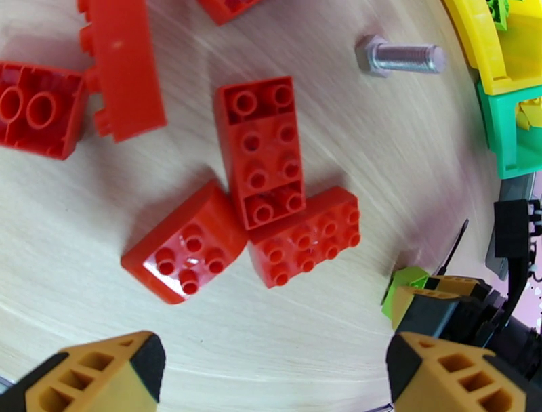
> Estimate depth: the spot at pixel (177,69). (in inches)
4.1 in
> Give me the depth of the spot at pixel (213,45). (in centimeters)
10.6 cm
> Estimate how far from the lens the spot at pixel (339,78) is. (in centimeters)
14.0 cm
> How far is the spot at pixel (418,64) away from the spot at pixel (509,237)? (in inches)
5.3 in
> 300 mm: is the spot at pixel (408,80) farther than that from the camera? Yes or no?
no
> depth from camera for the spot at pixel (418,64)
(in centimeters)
10.9 cm
